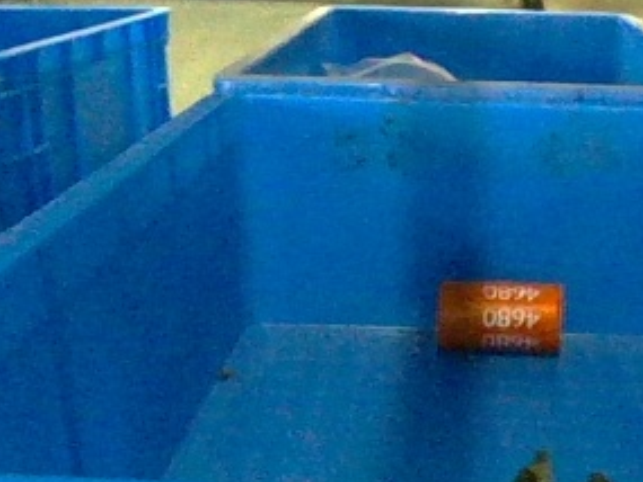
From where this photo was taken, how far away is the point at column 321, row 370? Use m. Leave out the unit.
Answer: 0.552
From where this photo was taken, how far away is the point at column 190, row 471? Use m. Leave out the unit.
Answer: 0.464
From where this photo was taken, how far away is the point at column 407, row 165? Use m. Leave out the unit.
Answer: 0.564
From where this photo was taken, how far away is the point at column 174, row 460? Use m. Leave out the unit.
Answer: 0.474
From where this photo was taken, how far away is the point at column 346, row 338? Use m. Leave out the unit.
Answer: 0.585
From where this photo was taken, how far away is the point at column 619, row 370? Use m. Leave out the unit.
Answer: 0.536
